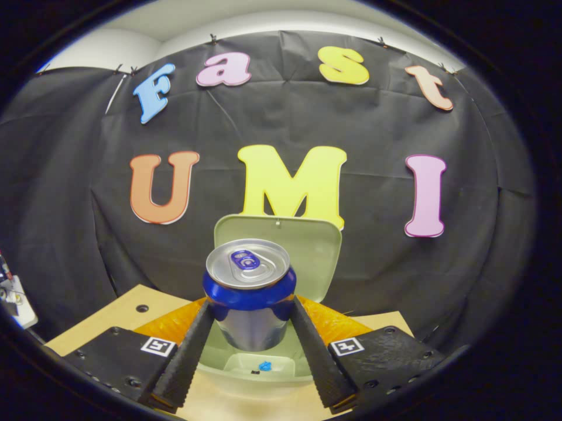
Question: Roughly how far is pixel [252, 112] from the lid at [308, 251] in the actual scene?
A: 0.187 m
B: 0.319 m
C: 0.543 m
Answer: C: 0.543 m

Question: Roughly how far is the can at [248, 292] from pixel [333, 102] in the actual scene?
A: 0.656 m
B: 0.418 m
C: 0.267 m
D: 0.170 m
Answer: A: 0.656 m

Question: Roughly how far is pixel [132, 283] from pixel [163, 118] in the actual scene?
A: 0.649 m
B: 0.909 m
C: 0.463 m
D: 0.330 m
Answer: B: 0.909 m

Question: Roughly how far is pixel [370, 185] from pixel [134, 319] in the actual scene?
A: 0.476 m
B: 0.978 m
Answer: B: 0.978 m

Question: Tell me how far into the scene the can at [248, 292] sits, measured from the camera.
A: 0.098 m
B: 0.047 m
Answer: A: 0.098 m

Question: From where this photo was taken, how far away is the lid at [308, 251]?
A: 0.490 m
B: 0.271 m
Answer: B: 0.271 m

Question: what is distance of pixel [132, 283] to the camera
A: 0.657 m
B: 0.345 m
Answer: A: 0.657 m

